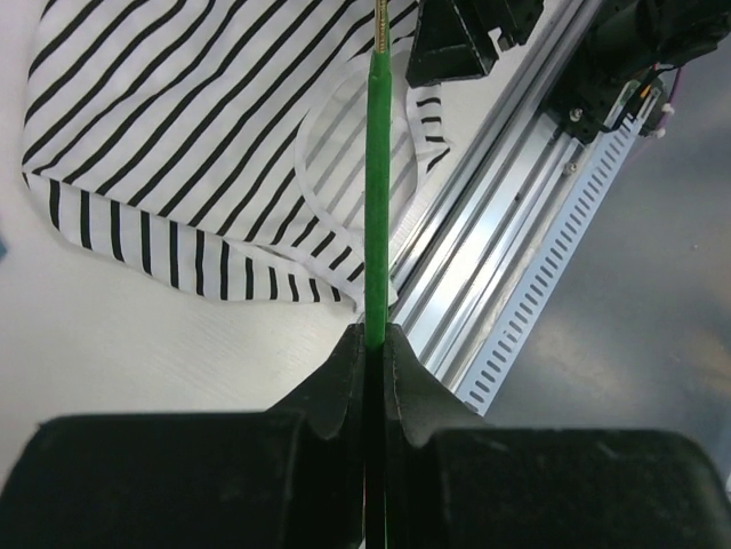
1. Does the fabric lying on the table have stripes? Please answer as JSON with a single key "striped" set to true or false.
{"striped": true}
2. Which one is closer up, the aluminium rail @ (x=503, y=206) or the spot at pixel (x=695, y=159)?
Going with the aluminium rail @ (x=503, y=206).
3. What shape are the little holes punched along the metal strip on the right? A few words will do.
Short, narrow slots
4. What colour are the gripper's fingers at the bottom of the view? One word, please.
Black
